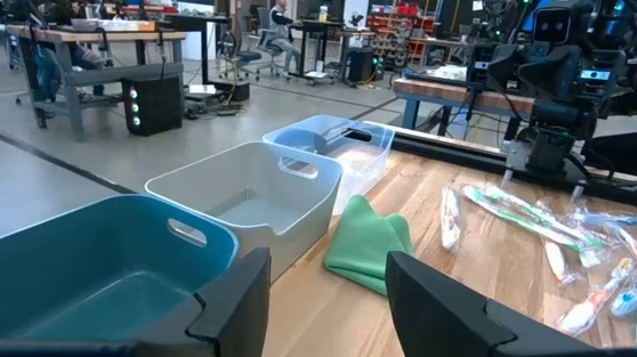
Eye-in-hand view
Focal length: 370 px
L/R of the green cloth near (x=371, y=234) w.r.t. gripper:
Right.
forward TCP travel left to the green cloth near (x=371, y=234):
29 centimetres.
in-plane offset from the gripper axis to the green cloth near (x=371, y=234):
7 centimetres to the right / 12 centimetres down.
